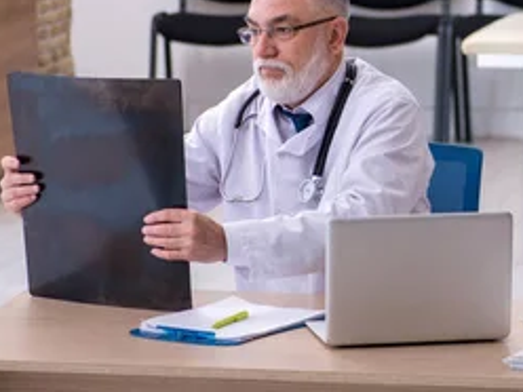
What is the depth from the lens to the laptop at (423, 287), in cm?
456.5
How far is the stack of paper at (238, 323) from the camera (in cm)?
481.6
